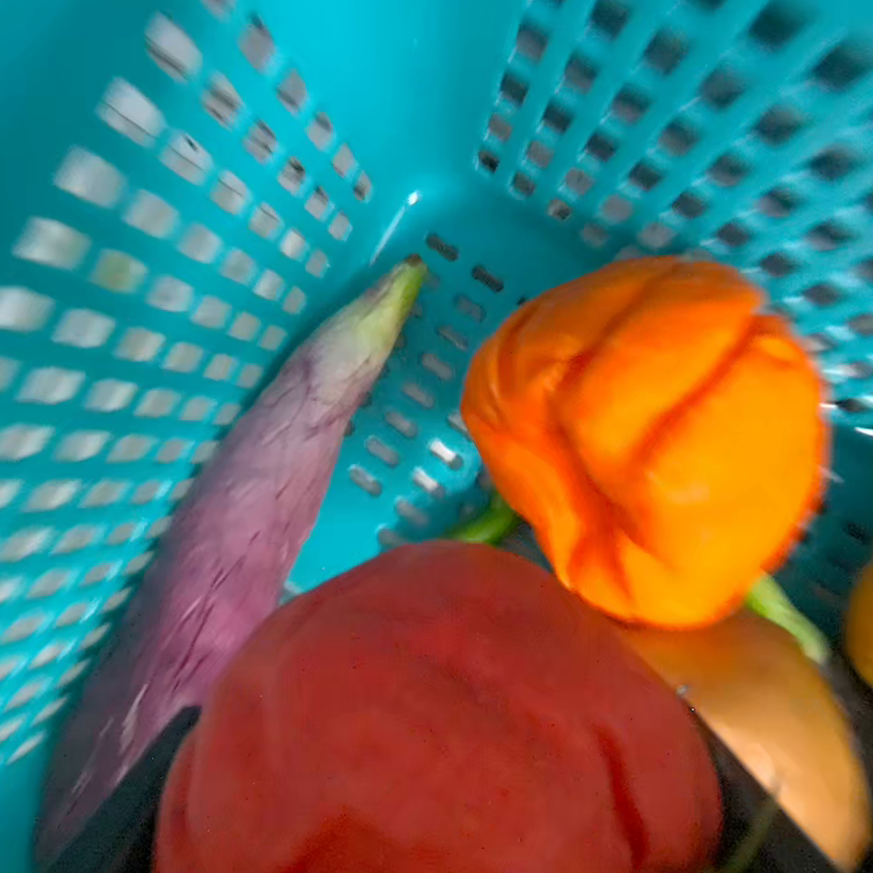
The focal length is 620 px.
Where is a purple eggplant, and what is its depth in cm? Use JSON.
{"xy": [227, 550], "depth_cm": 14.4}
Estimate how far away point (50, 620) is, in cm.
13.6
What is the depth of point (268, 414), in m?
0.152
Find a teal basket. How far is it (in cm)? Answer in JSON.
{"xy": [307, 42], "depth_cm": 11.1}
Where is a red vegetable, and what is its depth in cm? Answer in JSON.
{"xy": [441, 745], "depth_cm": 6.1}
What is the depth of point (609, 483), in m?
0.113
